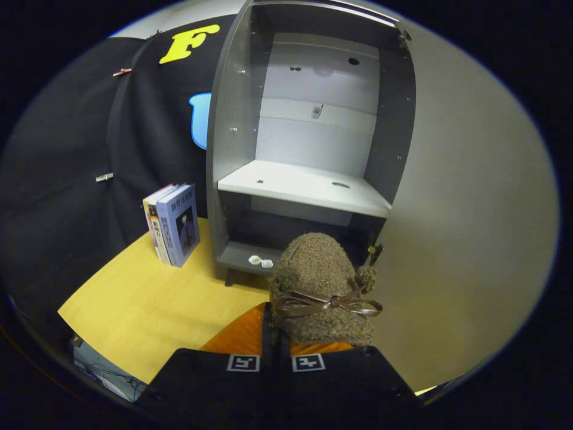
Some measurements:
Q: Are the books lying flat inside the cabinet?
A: No, they are standing upright outside it, to its left.
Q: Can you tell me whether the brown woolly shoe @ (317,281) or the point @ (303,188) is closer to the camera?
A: brown woolly shoe
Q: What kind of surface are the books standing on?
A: A yellowish wooden tabletop
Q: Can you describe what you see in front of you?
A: A grey open cabinet with a white shelf stands on a yellowish wooden surface, with a few books upright to its left. My gripper is in front of it, with a fuzzy brown item with a ribbon bow at its fingers. Dark fabric with a yellow letter F and a blue shape hangs behind on the left.
